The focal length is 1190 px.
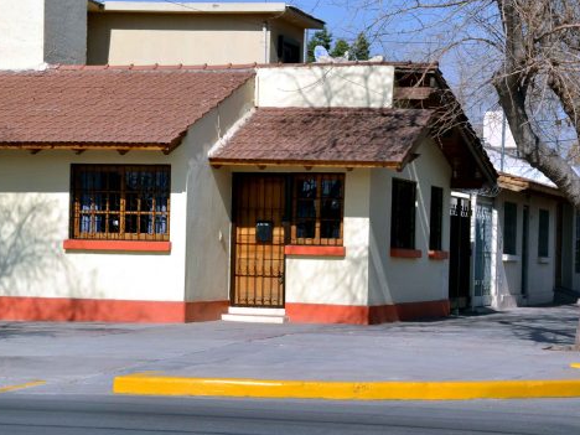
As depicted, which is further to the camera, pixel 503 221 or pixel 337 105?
pixel 503 221

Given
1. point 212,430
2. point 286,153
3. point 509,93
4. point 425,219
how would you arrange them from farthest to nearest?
point 425,219
point 286,153
point 509,93
point 212,430

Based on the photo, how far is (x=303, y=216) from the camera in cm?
1985

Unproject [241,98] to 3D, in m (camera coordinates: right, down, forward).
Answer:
(-0.84, -2.04, 20.47)

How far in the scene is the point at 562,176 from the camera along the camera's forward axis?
14014 millimetres

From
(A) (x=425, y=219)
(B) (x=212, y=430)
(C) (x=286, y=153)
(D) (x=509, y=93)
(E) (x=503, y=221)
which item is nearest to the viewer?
(B) (x=212, y=430)

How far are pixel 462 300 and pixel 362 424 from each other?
16.3m

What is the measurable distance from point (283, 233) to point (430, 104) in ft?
11.8

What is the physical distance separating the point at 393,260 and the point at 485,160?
12.5 feet

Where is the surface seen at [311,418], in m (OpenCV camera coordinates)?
(0.19, 1.72, 10.19)

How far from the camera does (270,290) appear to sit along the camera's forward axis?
66.4ft

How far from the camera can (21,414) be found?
10107mm

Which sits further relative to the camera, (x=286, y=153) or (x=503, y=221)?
(x=503, y=221)

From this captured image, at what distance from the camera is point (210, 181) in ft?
63.8

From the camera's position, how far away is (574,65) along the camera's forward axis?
45.3ft

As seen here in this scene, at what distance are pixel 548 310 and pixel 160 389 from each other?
17.2 m

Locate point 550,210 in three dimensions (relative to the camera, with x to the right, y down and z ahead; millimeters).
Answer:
(7071, -201, 32431)

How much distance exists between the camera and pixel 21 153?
64.0ft

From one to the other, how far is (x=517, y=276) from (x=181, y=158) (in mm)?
12932

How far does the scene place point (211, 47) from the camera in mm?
27469

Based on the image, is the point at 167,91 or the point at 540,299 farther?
the point at 540,299

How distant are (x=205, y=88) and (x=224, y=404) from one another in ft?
33.3

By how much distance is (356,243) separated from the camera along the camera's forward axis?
63.6 feet
